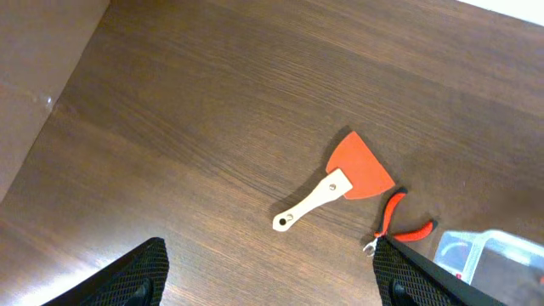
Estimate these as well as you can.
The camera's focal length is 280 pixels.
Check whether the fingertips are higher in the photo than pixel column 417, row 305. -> Yes.
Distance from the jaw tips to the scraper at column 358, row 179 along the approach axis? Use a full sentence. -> The axial distance from the jaws to the scraper at column 358, row 179 is 11.0 in.
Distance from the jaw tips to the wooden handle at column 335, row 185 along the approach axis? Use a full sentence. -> The axial distance from the jaws to the wooden handle at column 335, row 185 is 10.9 in.
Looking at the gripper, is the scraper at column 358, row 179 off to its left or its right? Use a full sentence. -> With respect to the fingers, the scraper at column 358, row 179 is located on the right.
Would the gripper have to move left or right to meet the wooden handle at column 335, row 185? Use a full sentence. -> To reach the wooden handle at column 335, row 185, the hand has to go right.
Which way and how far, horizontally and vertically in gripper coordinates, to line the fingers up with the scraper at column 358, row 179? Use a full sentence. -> The gripper should go 5.0 in to the right and 5.6 in down.
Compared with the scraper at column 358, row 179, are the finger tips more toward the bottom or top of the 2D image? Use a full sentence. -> The finger tips are nearer the bottom of the 2D image than the scraper at column 358, row 179.
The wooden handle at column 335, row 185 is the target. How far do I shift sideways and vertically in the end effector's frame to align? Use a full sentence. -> It's 3.6 in to the right and 5.9 in down in the gripper's frame.
